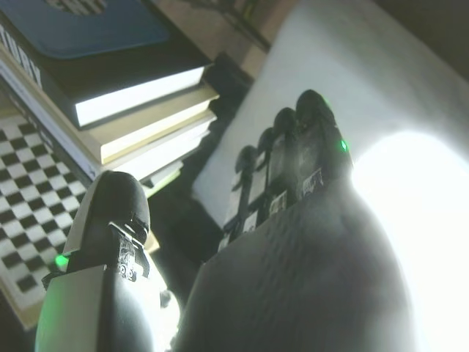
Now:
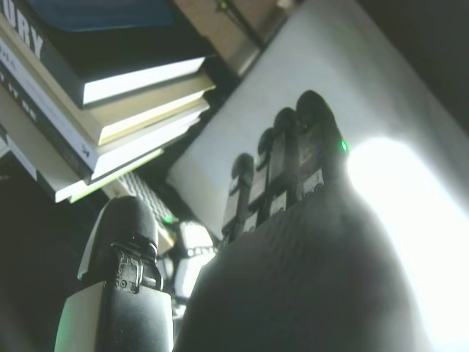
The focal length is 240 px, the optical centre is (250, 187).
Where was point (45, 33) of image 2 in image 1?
[40, 64]
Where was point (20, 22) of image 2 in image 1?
[22, 57]
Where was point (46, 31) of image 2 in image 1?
[41, 61]
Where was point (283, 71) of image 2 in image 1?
[290, 71]
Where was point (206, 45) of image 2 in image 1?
[202, 55]
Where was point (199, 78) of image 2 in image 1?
[202, 90]
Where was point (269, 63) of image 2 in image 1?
[274, 65]
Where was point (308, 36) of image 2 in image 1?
[310, 30]
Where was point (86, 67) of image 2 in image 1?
[79, 89]
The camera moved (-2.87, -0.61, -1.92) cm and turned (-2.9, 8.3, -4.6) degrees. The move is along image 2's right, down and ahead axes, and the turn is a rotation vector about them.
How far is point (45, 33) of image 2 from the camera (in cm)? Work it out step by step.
Match in image 1: (40, 64)
Lens distortion: too large to triangulate
Depth by eye ≈ 17.5 cm
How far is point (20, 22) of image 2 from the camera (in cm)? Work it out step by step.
Match in image 1: (22, 57)
Lens distortion: too large to triangulate
Depth by eye ≈ 18.3 cm
